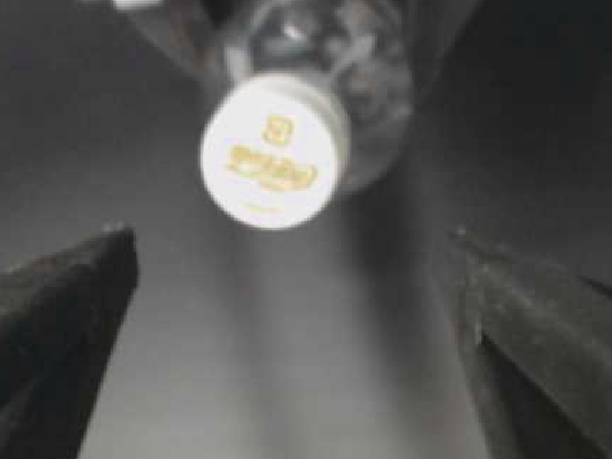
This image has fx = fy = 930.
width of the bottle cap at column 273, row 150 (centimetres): 3.3
